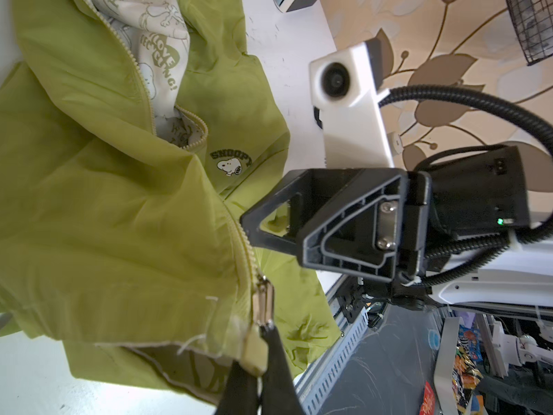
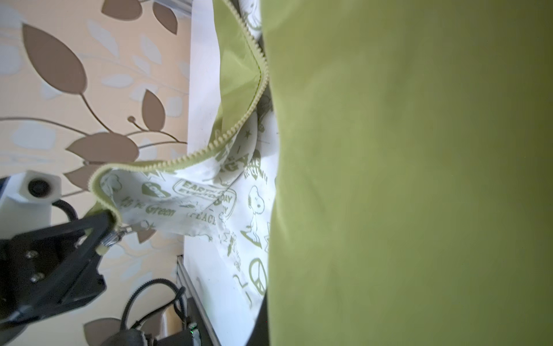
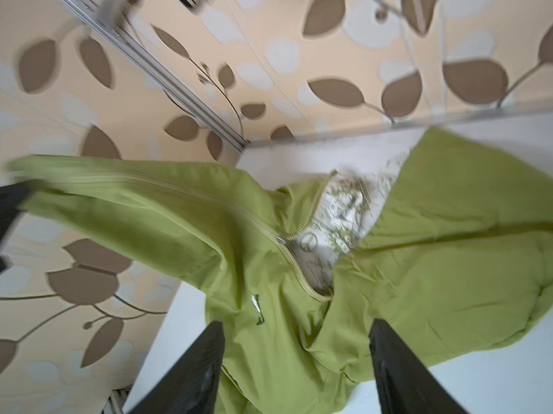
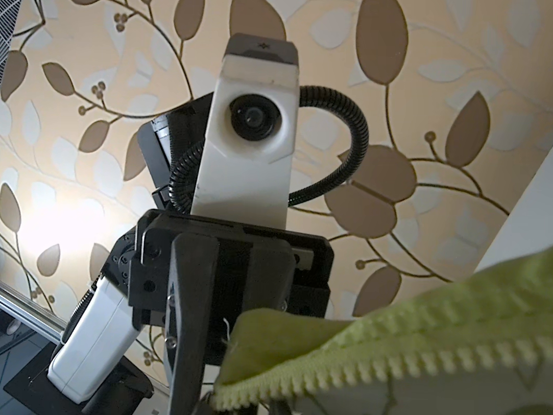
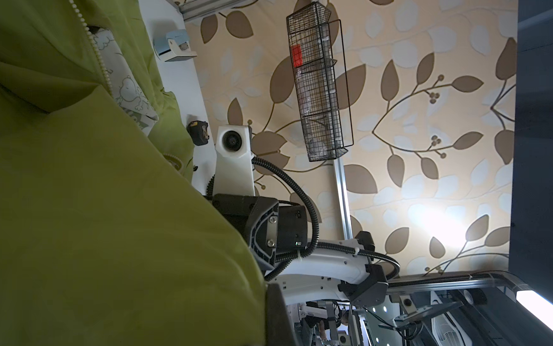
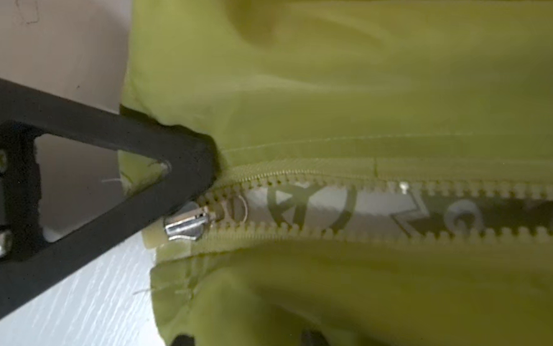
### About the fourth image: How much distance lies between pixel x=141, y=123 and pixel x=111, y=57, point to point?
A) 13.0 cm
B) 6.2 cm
A

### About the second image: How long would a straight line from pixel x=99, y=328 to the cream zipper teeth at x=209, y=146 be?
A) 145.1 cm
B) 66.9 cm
B

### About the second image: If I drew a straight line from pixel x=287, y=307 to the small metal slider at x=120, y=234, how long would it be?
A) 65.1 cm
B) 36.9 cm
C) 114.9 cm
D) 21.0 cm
D

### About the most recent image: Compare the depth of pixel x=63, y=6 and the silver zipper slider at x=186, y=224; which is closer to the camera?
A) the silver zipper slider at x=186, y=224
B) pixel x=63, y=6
A

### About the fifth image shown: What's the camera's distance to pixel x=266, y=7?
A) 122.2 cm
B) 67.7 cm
B

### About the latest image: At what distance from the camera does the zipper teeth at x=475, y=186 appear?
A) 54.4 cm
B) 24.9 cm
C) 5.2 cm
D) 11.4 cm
D

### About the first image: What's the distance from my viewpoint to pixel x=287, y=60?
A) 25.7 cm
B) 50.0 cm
B

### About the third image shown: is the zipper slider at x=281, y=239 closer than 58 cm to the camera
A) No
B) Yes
B

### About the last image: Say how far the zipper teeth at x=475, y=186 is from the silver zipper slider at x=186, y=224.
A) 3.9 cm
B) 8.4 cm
B

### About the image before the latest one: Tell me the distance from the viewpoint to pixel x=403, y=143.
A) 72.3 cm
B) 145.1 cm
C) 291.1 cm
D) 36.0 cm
A

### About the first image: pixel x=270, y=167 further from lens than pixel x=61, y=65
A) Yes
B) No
A

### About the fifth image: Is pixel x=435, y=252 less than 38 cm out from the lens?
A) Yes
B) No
B

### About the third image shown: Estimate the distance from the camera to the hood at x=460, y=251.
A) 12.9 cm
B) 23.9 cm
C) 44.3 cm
B

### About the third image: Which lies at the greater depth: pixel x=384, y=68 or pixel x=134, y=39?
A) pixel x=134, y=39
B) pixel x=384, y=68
A

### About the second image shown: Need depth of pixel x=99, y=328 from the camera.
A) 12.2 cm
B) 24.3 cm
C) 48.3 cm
C

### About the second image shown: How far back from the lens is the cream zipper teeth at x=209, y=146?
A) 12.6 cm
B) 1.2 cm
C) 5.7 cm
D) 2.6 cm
A

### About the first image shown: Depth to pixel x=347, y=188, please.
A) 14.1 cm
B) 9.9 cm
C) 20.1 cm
A

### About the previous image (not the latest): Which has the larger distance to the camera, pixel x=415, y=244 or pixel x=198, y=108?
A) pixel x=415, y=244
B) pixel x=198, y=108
A

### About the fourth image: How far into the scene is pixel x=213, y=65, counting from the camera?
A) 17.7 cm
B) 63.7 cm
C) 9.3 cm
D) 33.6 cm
B

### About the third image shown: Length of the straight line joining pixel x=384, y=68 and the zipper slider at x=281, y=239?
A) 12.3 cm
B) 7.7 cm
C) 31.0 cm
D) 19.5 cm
C

